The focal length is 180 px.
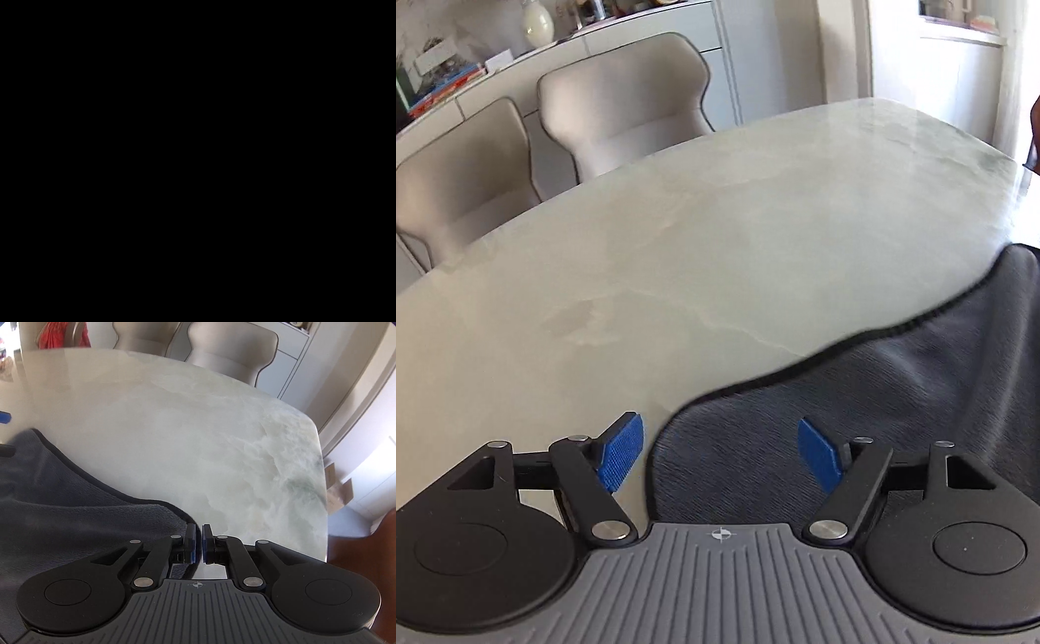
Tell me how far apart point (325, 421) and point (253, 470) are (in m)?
1.158

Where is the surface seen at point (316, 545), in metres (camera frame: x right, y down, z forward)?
(0.168, 0.087, 0.214)

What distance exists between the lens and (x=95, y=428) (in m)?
0.243

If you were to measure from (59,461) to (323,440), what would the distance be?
52.79 inches

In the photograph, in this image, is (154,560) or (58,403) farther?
(58,403)

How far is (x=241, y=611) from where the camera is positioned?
1.70 inches

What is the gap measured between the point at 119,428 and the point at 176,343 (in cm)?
96.5

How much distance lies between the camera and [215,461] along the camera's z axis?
0.826 feet

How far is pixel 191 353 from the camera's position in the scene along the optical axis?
2.674ft

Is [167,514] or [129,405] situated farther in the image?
[129,405]

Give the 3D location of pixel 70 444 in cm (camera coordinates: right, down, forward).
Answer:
(-18.4, -5.9, 21.9)

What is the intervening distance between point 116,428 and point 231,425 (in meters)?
0.188

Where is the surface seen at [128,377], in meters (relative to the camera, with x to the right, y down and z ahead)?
(-0.150, -0.233, 0.333)

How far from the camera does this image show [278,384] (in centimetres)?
96.1

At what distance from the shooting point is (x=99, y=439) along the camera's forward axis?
23.4 cm

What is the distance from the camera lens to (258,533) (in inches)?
8.23

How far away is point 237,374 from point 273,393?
1.134ft

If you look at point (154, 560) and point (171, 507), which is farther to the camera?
point (171, 507)

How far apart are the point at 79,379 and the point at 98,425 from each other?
0.200 metres

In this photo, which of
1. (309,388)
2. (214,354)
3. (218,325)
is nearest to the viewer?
(218,325)

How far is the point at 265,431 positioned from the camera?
0.315m

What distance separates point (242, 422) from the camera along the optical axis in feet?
1.028

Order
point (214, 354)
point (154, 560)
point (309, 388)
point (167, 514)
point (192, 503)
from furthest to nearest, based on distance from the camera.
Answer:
point (309, 388) → point (214, 354) → point (192, 503) → point (167, 514) → point (154, 560)
